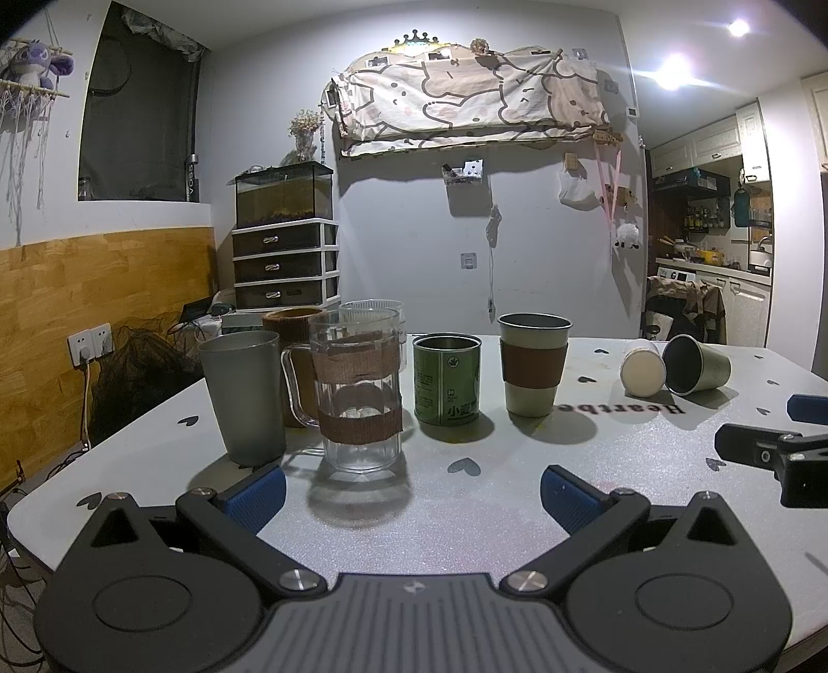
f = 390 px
1. width of the green tin?
(a) 0.671 m (b) 0.314 m (c) 0.068 m (d) 0.147 m
c
2. I'm trying to figure out if the paper cup seen at [642, 367] or the grey tumbler seen at [242, 365] is closer to the camera. Which?
(a) the paper cup (b) the grey tumbler
b
